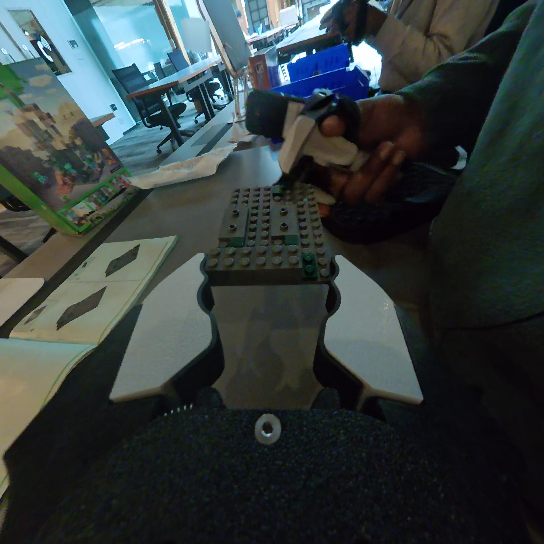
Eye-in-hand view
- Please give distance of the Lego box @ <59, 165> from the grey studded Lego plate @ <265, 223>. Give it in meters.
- Estimated: 0.554m.
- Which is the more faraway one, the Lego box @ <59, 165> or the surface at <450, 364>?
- The Lego box @ <59, 165>, it's more distant.
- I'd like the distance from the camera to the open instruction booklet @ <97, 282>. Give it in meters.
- Somewhere near 0.359m.
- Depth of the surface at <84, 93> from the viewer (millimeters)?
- About 4410mm from the camera.
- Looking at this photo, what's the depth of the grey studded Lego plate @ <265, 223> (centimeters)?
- The camera is 14.2cm from the grey studded Lego plate @ <265, 223>.
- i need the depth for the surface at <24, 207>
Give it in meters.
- About 1.895m from the camera.
